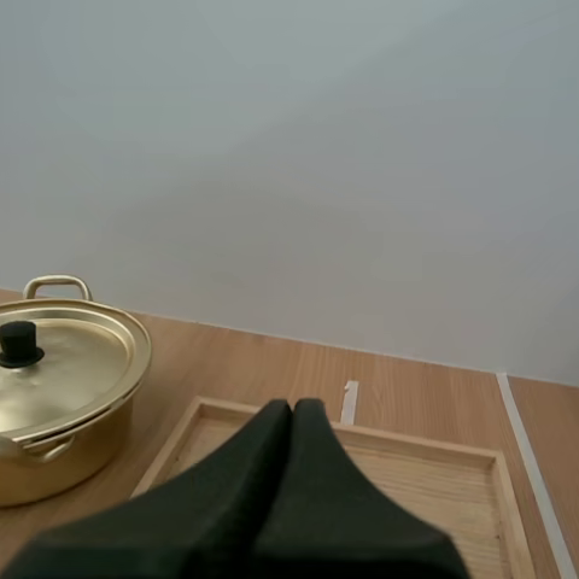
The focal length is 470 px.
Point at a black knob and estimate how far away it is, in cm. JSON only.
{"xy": [16, 337], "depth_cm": 31.0}
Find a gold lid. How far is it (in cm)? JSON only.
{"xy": [94, 344], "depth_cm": 35.9}
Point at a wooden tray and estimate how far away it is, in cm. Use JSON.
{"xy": [456, 487], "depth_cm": 36.2}
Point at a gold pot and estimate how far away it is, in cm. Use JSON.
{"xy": [53, 368], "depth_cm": 32.2}
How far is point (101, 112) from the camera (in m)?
0.445
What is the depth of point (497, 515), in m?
0.343
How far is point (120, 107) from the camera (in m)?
0.440
